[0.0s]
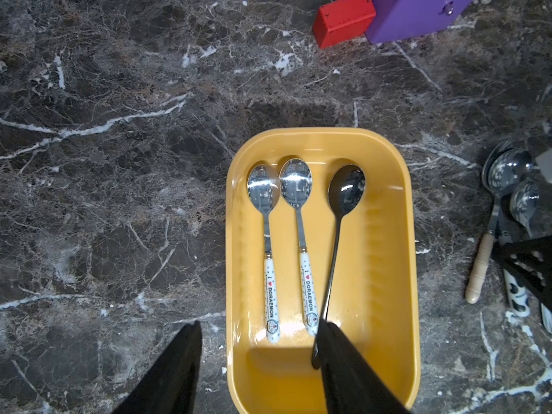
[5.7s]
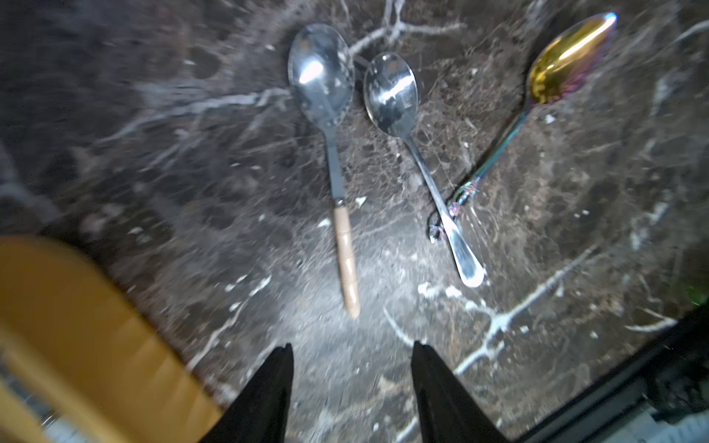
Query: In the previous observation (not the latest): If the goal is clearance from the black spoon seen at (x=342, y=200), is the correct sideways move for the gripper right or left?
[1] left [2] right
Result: 1
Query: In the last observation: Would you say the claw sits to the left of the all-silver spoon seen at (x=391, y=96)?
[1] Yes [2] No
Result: 1
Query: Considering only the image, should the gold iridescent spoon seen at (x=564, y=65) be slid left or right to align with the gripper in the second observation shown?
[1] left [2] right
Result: 1
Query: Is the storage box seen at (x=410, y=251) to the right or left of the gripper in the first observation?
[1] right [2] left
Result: 1
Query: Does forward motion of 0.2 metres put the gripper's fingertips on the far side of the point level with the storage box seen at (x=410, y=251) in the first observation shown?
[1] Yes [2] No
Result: 1
